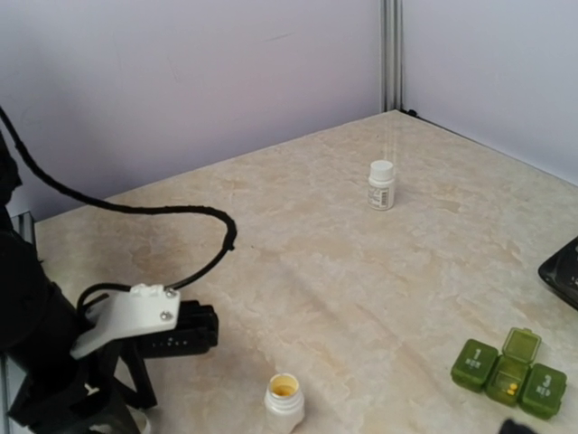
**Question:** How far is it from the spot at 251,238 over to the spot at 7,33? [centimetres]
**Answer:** About 45.1 cm.

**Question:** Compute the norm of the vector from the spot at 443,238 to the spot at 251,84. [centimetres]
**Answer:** About 44.6 cm.

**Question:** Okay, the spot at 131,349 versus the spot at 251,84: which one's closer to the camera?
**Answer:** The spot at 131,349.

